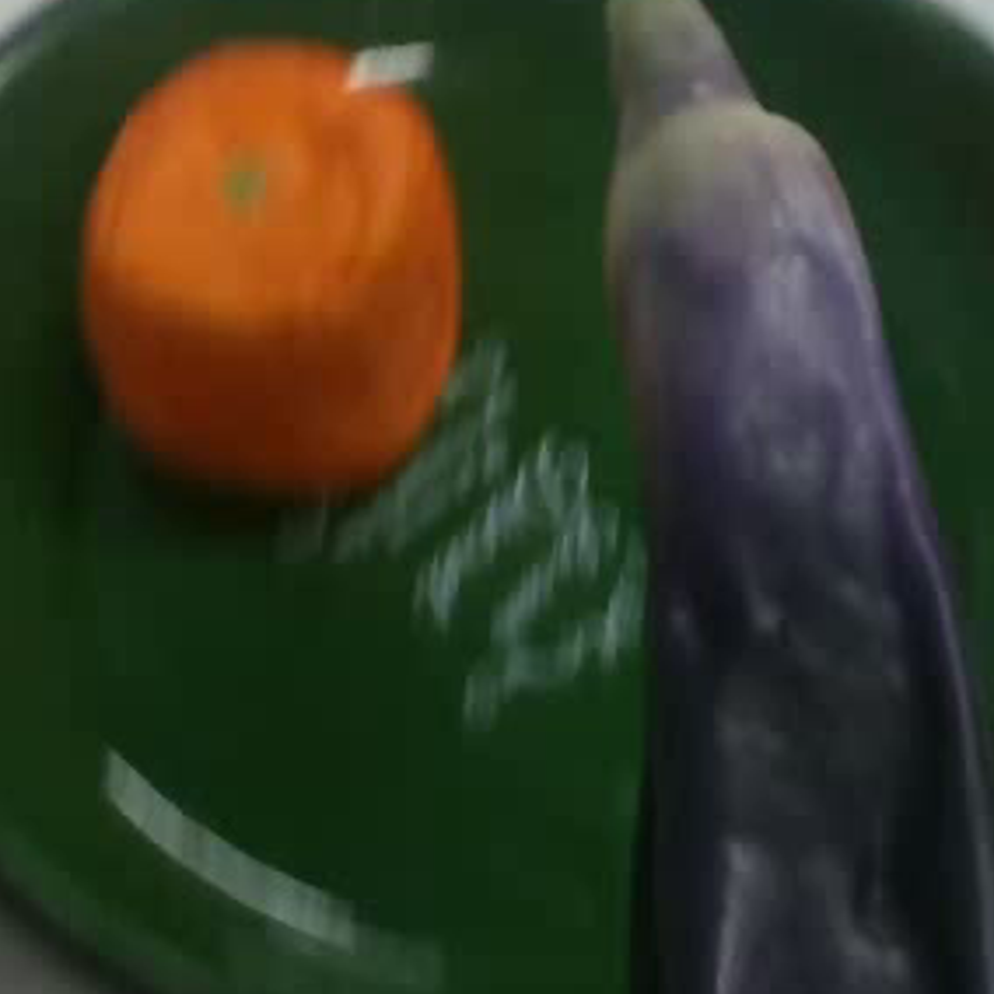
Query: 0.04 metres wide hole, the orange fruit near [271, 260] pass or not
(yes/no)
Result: no
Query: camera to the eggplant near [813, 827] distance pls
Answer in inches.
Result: 6.4 inches.
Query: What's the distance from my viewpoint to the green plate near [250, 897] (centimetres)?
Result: About 33.8 centimetres from the camera.
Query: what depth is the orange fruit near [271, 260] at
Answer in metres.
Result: 0.325 metres, roughly.
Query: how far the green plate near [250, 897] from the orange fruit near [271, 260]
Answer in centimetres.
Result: About 9.9 centimetres, straight-line.
